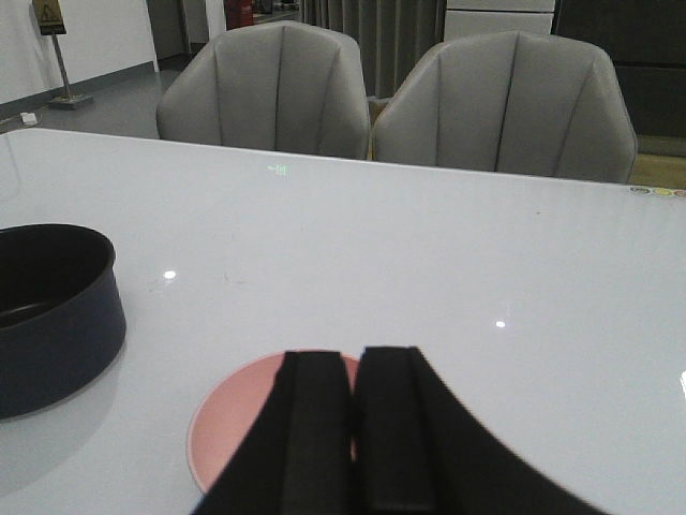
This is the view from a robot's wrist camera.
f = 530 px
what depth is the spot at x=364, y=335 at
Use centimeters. Looks like 48.6 cm.
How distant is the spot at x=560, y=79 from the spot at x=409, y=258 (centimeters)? Approximately 60.6 cm.
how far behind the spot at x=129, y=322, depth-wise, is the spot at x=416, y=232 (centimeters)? The gap is 15.5 cm.
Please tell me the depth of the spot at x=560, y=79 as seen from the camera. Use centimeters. I'd say 99.6 cm.
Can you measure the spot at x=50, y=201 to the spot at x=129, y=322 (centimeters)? Looks like 35.3 cm.
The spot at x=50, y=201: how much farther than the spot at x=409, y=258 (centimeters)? Something like 14.9 cm.
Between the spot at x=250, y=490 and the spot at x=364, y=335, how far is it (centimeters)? Just about 41.6 cm.
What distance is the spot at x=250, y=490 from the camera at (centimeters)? 7.5 cm from the camera.
